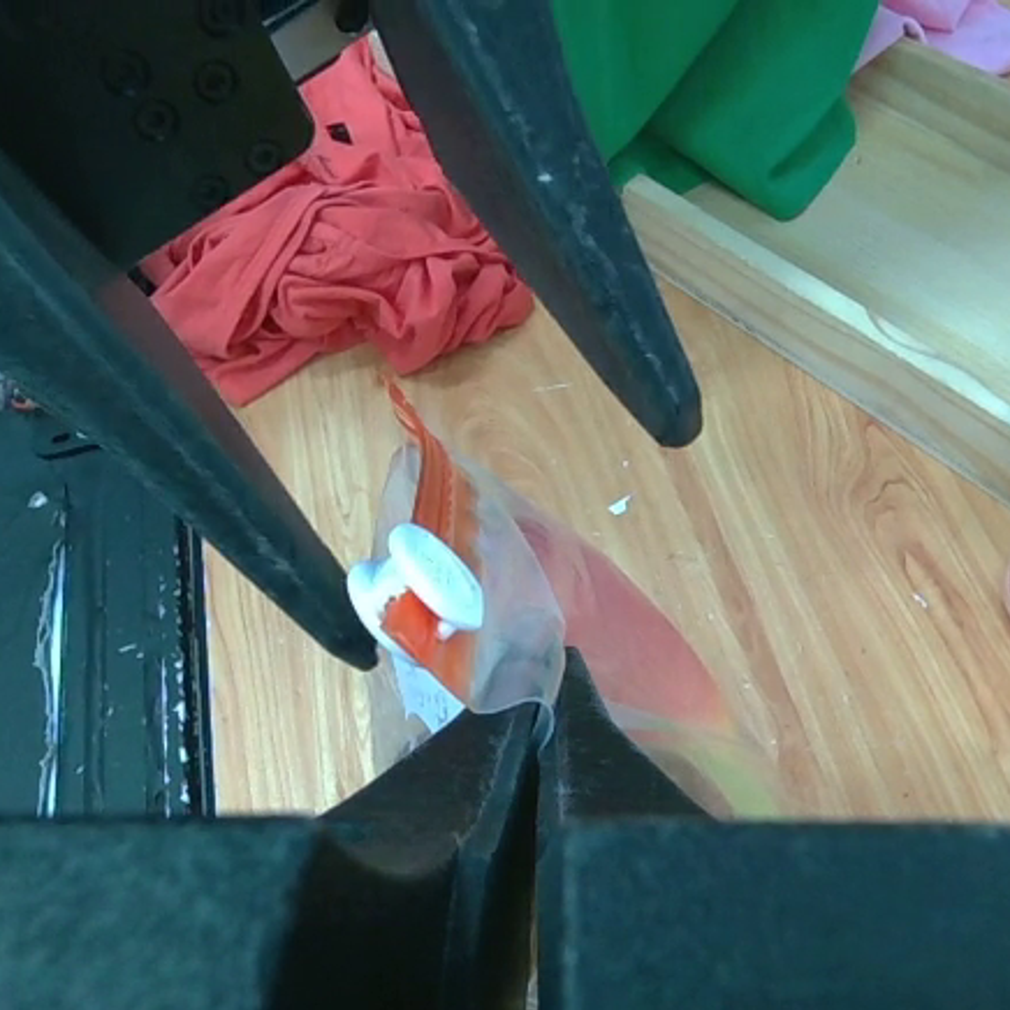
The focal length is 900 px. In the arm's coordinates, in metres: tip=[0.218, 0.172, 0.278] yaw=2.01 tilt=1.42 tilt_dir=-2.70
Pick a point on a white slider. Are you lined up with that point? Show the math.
White slider: at (418, 566)
Spot straight below the gripper: (594, 931)
Error right in the picture ≈ -0.011 m
Error up in the picture ≈ -0.008 m, ignoring height (the point only appears above the landing spot because of the viewpoint)
Picture right, in the arm's axes = (cos(yaw), sin(yaw)) = (cos(2.01), sin(2.01)) = (-0.425, 0.905)
Picture up, in the arm's axes = (-sin(yaw), cos(yaw)) = (-0.905, -0.425)
Move = error right * picture right + error up * picture up = -0.011 * (-0.425, 0.905) + (-0.008) * (-0.905, -0.425) = (0.012, -0.007) m
New position = tip + move = (0.218, 0.172) + (0.012, -0.007) = (0.230, 0.165) m
Length of the move = sqrt(0.012^2 + (-0.007)^2) = 0.014 m
Lined up (within 0.02 m)? 0.014 < 0.02, so yes
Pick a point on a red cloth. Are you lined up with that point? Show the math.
Red cloth: at (355, 244)
Spot straight below the gripper: (594, 931)
Error right in the picture ≈ -0.131 m
Error up in the picture ≈ 0.353 m
Picture right, in the arm's axes = (cos(yaw), sin(yaw)) = (cos(2.01), sin(2.01)) = (-0.425, 0.905)
Picture up, in the arm's axes = (-sin(yaw), cos(yaw)) = (-0.905, -0.425)
Move = error right * picture right + error up * picture up = -0.131 * (-0.425, 0.905) + 0.353 * (-0.905, -0.425) = (-0.264, -0.269) m
New position = tip + move = (0.218, 0.172) + (-0.264, -0.269) = (-0.046, -0.097) m
Length of the move = sqrt((-0.264)^2 + (-0.269)^2) = 0.377 m
Lined up (within 0.02 m)? 0.377 >= 0.02, so no
